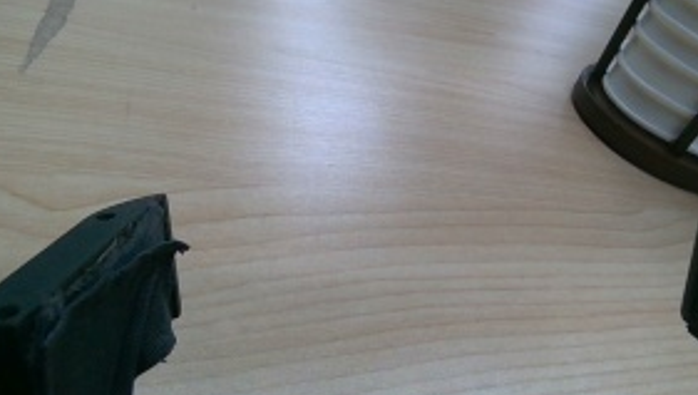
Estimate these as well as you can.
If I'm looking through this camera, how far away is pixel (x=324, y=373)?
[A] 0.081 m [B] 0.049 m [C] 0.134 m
C
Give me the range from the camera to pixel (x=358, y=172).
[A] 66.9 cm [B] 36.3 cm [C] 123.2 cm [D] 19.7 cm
D
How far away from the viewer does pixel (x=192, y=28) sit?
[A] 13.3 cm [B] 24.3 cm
B
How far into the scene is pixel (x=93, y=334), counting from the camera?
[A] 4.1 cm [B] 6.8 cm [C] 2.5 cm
B
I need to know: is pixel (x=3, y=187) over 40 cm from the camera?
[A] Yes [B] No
B
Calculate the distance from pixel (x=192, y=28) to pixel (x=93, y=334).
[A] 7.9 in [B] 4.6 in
A
